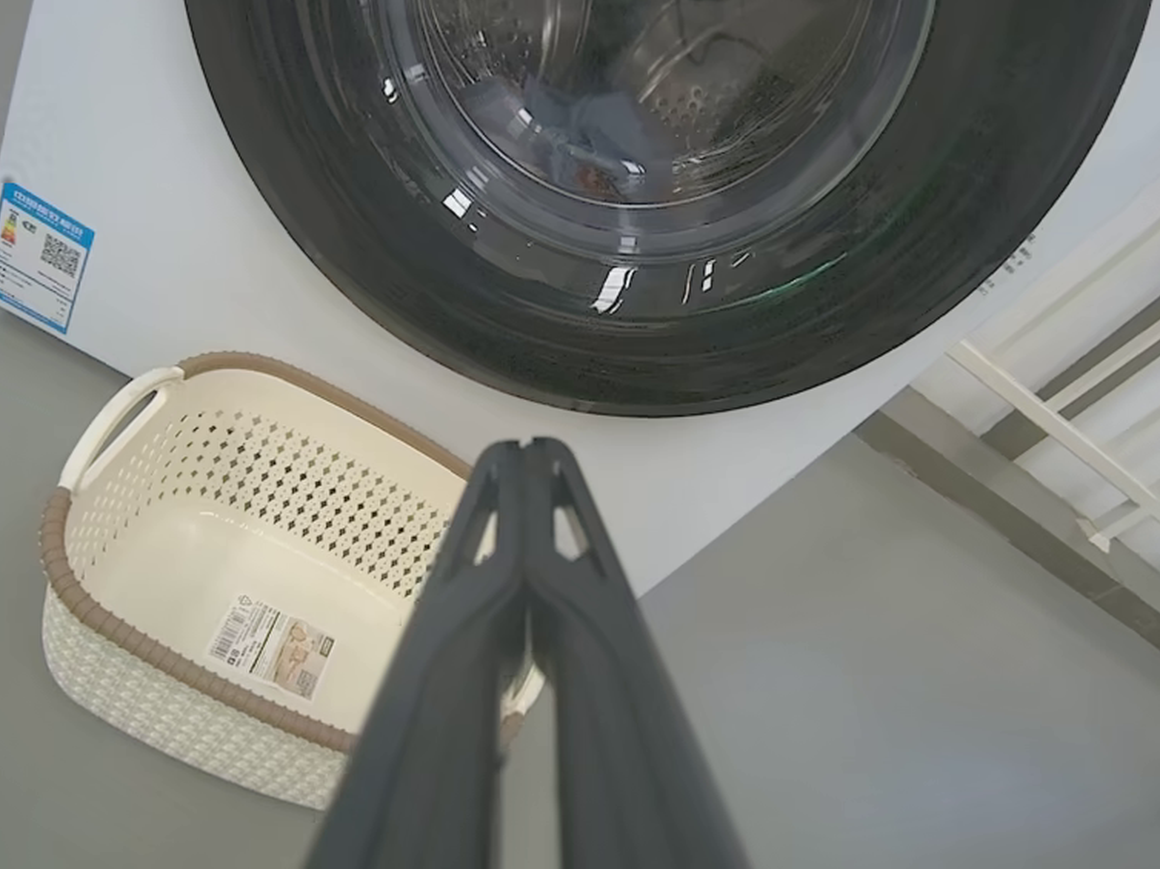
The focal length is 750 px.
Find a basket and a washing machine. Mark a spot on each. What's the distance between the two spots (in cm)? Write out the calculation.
Basket: at (251, 506), depth: about 55.2 cm
Washing machine: at (573, 106), depth: about 45.0 cm
Offset across the image: about 35.3 cm
Depth offset = 55.2 - 45.0 = 10.2 cm
Total distance = sqrt(offset across the image^2 + depth offset^2) = sqrt(35.3^2 + 10.2^2) = 36.7 cm
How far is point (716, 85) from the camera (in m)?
0.432
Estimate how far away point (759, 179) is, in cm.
44.3
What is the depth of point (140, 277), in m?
0.507
